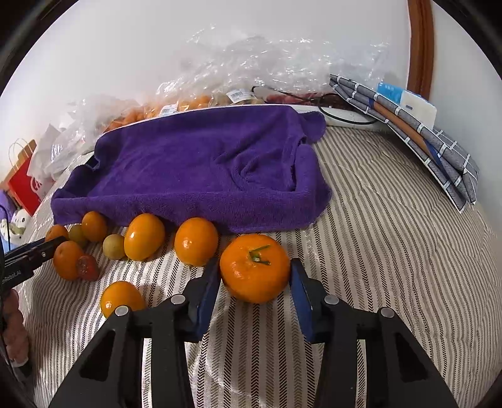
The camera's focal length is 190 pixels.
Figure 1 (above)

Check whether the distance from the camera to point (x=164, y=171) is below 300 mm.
yes

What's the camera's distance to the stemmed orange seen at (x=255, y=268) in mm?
102 mm

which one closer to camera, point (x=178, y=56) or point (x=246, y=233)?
point (x=246, y=233)

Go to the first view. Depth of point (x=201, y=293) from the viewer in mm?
79 mm

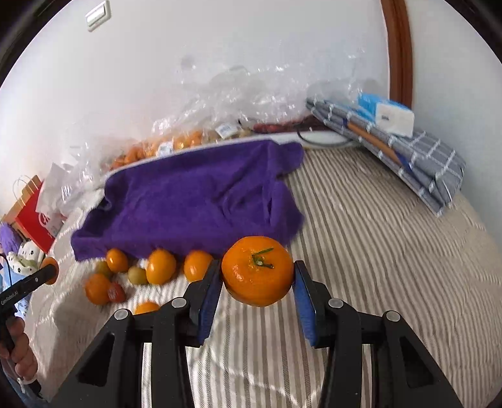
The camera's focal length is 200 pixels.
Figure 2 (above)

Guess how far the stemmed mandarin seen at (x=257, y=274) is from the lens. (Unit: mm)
99 mm

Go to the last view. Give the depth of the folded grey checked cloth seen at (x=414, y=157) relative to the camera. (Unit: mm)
195 mm

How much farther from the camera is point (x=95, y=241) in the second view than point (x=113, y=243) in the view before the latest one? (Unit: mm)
84 mm

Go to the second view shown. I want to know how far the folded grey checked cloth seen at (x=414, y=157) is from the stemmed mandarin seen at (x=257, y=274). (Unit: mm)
260 mm

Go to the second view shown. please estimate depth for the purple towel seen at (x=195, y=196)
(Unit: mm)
296 mm

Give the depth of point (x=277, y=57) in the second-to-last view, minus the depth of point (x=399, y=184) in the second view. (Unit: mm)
63 mm

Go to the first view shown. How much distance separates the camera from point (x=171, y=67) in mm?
345 mm

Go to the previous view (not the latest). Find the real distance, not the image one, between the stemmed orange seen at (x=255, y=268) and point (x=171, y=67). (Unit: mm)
505 mm

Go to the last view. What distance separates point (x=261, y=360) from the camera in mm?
123 mm

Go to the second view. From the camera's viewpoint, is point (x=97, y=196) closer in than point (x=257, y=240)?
no

